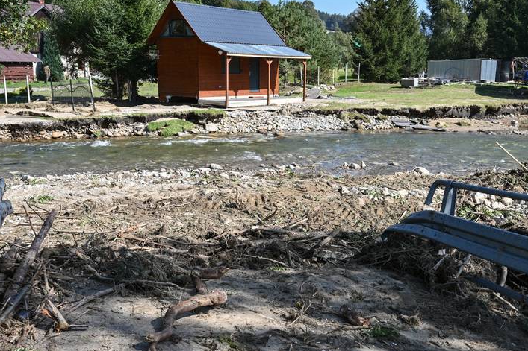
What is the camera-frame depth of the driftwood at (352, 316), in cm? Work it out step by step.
Edges: (340, 306), (367, 326)
True size across the line of sight ≈ 24.0 cm
Size in pixels = sqrt((367 - 340)^2 + (326 - 306)^2) = 34 px
Focal length ≈ 570 px
Distance = focal length * true size / size in pixels = 570 * 24.0 / 34 = 402.4 cm
